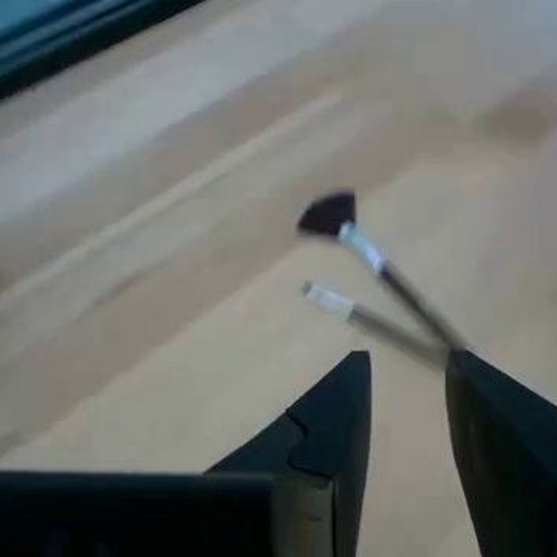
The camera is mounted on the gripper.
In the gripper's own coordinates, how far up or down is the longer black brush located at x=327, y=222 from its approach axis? You'd move 0.9 in down.
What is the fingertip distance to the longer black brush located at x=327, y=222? 9.8 in in a straight line.
